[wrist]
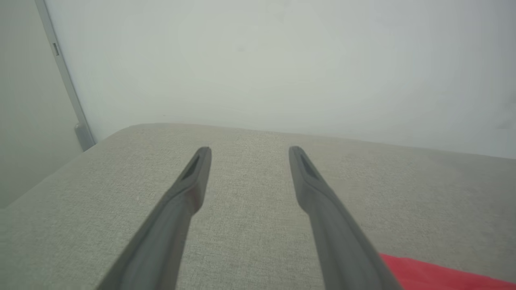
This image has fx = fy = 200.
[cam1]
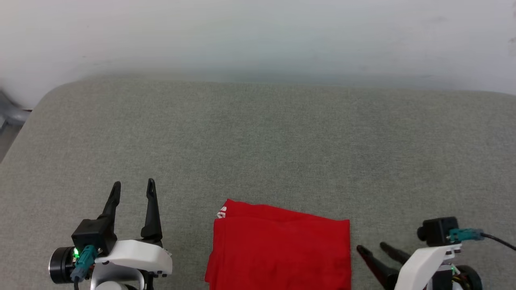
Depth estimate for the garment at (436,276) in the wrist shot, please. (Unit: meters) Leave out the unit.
0.182
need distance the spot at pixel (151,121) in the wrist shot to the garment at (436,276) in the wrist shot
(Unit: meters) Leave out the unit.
0.828
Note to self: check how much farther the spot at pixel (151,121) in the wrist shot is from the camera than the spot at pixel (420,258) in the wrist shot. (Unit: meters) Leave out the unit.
0.534
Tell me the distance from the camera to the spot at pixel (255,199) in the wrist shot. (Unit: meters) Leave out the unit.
0.279
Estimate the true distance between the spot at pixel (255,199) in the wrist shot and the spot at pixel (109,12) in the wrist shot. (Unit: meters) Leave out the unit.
0.711
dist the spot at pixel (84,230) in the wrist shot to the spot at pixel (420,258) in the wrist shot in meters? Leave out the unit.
0.390
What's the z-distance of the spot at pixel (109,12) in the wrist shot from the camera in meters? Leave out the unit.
0.579
